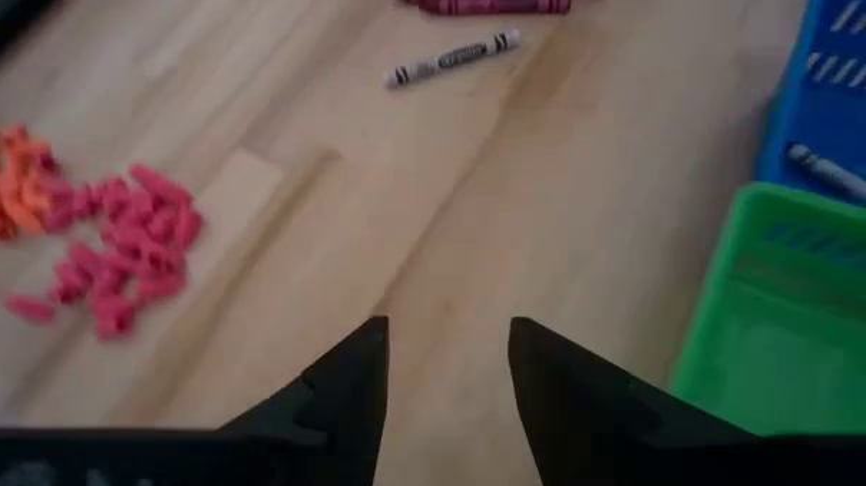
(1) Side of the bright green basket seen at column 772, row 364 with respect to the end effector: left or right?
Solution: From what I can see, right.
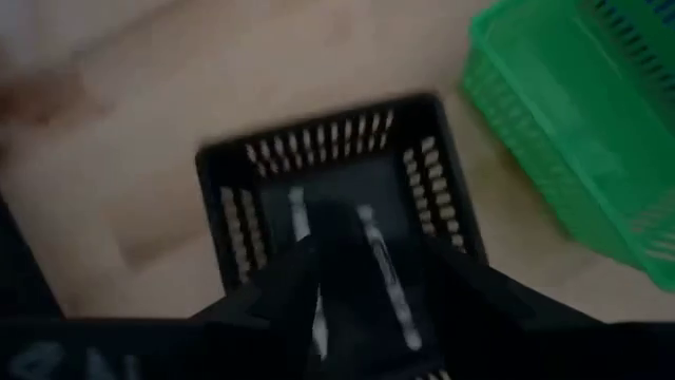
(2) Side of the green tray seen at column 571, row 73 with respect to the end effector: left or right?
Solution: From what I can see, right.
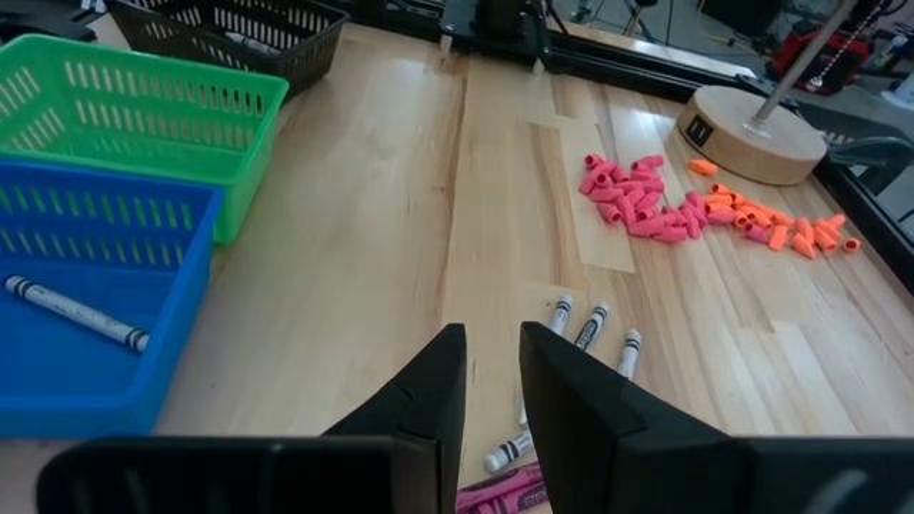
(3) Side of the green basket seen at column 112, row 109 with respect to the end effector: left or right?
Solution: From what I can see, left.
